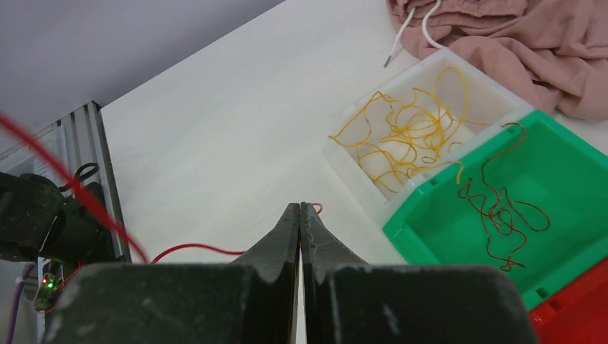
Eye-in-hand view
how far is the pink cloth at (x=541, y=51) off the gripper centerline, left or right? 29.5 centimetres right
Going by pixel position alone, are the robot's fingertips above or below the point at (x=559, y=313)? above
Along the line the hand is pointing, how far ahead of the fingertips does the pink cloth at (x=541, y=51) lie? 27.2 centimetres
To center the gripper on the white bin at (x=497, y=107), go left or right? right
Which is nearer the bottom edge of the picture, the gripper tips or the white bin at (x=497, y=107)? the gripper tips
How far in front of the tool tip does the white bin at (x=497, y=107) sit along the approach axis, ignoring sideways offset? 16.8 centimetres
